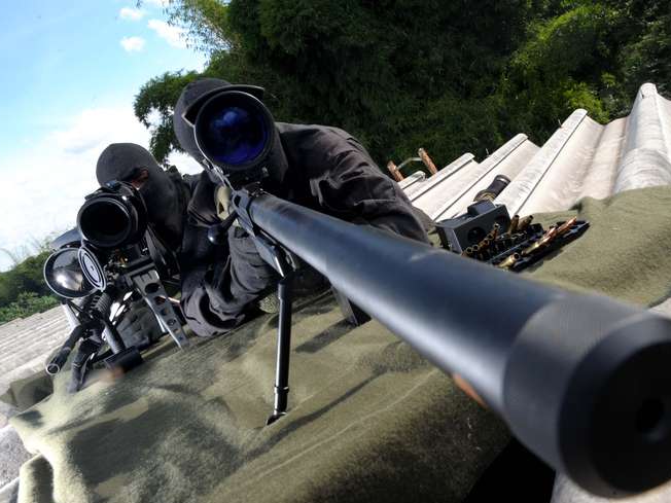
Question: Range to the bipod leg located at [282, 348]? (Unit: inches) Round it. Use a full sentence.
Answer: In camera coordinates, the bipod leg located at [282, 348] has a depth of 46 inches.

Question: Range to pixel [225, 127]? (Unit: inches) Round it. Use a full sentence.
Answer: In camera coordinates, pixel [225, 127] has a depth of 45 inches.

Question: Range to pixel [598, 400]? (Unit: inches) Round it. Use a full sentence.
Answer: In camera coordinates, pixel [598, 400] has a depth of 22 inches.

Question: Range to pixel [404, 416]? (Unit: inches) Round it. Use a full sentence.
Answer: In camera coordinates, pixel [404, 416] has a depth of 36 inches.

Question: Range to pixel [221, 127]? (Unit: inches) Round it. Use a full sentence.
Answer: In camera coordinates, pixel [221, 127] has a depth of 45 inches.

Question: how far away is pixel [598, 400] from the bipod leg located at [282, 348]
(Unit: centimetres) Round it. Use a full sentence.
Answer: A string stretched from the bipod leg located at [282, 348] to pixel [598, 400] would measure 69 centimetres.

